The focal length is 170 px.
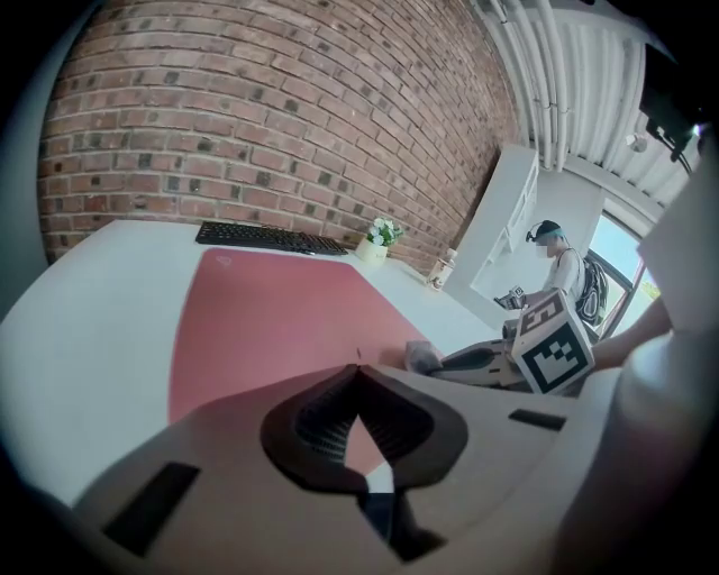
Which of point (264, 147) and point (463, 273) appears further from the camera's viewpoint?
point (463, 273)

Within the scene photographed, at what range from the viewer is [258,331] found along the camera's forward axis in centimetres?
19.6

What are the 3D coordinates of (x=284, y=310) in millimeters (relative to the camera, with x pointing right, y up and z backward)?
(-113, -41, -249)

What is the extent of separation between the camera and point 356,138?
484 millimetres

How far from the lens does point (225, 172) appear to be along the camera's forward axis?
349mm

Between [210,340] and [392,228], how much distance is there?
580mm

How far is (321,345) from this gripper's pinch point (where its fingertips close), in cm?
12.7

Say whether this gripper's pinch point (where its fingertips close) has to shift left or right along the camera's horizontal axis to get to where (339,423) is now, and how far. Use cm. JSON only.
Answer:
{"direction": "left", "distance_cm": 1.8}

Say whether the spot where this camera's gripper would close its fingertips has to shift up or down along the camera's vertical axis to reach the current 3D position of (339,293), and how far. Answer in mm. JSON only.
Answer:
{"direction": "up", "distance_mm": 33}

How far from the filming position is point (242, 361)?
15.3 centimetres

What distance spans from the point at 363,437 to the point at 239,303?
0.233 m

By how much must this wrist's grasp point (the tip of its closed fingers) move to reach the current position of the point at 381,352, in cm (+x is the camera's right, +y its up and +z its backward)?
(2.9, -5.2, -14.1)

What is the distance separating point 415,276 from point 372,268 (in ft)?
0.847

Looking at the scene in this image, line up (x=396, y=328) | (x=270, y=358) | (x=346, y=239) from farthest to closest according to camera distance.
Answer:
(x=346, y=239) > (x=396, y=328) > (x=270, y=358)

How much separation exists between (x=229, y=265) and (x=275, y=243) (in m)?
0.159

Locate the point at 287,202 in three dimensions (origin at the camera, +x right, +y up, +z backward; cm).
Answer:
(-23.1, 26.8, -50.1)

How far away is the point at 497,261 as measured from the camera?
170.9 centimetres

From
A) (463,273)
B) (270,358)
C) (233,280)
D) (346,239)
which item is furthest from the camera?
(463,273)

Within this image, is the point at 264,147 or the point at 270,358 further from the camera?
the point at 264,147

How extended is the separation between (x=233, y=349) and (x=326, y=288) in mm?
223

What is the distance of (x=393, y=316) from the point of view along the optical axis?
36.4cm

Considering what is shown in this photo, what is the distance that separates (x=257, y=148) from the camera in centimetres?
36.1

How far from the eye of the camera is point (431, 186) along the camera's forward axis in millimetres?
803

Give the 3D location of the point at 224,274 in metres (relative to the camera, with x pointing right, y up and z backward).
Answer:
(-0.237, 0.017, -0.255)

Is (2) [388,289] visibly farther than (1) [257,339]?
Yes

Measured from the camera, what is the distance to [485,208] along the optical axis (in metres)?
1.021

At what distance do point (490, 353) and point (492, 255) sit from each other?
128.2 cm
